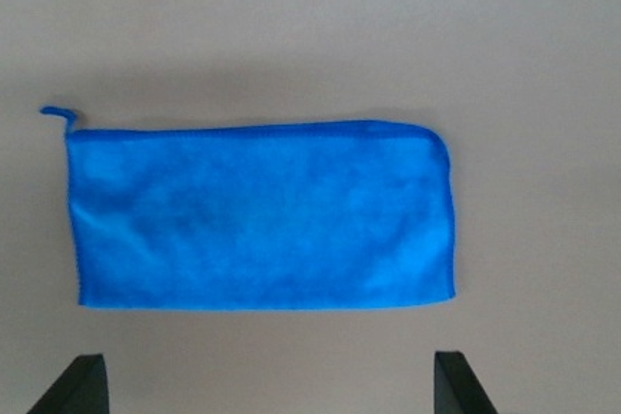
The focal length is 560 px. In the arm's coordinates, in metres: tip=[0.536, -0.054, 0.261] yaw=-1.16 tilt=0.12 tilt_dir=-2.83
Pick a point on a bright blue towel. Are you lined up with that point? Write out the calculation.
Bright blue towel: pixel (301, 215)
Where the gripper would land: (293, 158)
Error right in the image: about 0.006 m
Error up in the image: about -0.046 m
Image right, in the arm's axes = (cos(yaw), sin(yaw)) = (cos(-1.16), sin(-1.16)) = (0.399, -0.917)
Image up, in the arm's axes = (-sin(yaw), cos(yaw)) = (0.917, 0.399)
Move = error right * image right + error up * image up = 0.006 * (0.399, -0.917) + (-0.046) * (0.917, 0.399) = (-0.040, -0.024) m
New position = tip + move = (0.536, -0.054) + (-0.040, -0.024) = (0.496, -0.078) m
Length of the move = sqrt((-0.040)^2 + (-0.024)^2) = 0.047 m
Lined up (within 0.02 m)? 0.047 >= 0.02, so no
